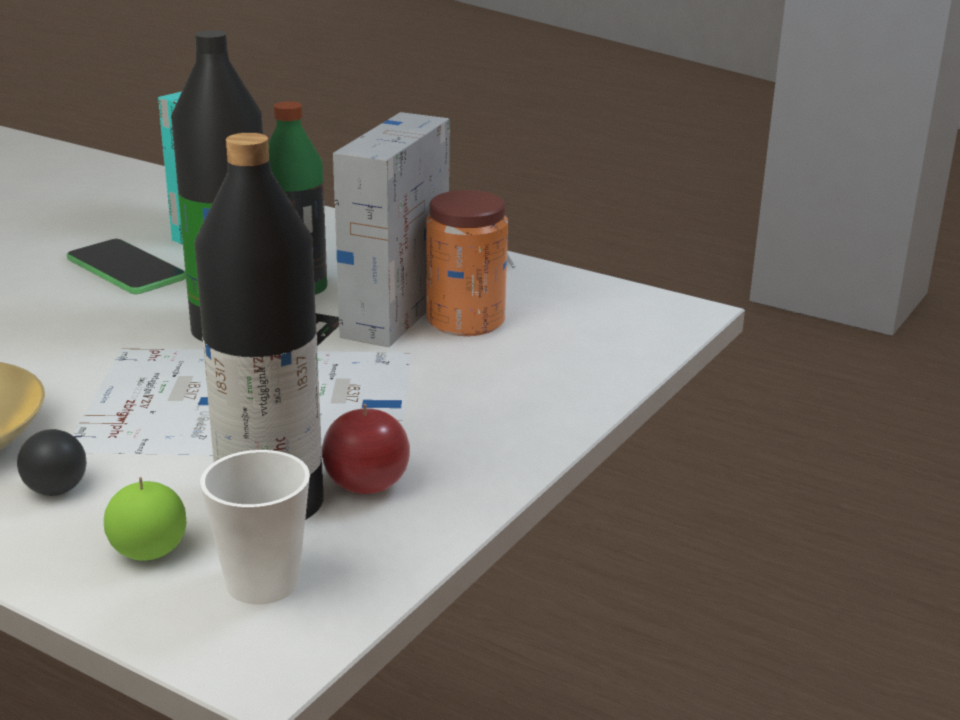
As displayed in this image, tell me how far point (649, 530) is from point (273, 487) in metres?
1.326

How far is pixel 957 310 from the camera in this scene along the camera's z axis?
3.061 metres

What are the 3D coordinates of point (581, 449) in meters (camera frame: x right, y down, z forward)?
(0.091, 0.080, 1.169)

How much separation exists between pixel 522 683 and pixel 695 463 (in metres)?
0.704

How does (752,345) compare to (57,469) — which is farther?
(752,345)

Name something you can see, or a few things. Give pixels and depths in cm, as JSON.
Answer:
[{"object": "bottle", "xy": [259, 317], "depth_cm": 96.4}, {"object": "box", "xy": [386, 224], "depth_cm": 128.7}]

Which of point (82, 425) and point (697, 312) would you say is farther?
point (697, 312)

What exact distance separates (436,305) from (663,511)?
1.026 meters

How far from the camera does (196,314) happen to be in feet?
4.409

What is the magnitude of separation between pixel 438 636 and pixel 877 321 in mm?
1456

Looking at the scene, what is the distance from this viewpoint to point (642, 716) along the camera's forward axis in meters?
1.806

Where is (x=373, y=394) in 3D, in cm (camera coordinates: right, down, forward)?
(-10.3, 3.3, 125.5)

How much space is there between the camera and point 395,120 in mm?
1378

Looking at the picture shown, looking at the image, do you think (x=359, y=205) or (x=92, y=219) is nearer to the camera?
(x=359, y=205)

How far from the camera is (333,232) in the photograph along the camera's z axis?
5.384 feet

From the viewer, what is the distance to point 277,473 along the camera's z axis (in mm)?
978

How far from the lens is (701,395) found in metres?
2.658

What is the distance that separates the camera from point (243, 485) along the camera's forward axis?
3.214 ft
